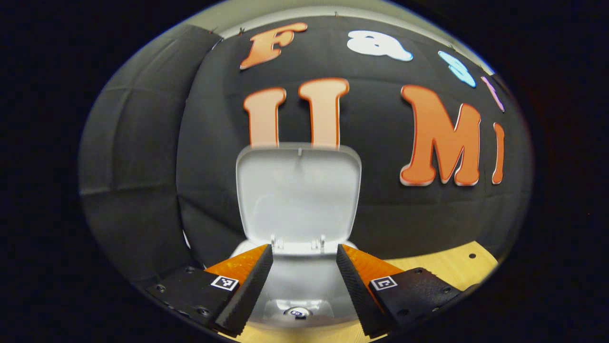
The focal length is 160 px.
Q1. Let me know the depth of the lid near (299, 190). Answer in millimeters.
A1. 258

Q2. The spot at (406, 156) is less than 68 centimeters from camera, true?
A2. Yes

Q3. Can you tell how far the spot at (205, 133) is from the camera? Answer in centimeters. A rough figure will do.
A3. 46

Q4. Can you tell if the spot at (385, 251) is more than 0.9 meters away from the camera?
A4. No

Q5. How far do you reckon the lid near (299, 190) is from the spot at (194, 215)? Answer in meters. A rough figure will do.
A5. 0.52

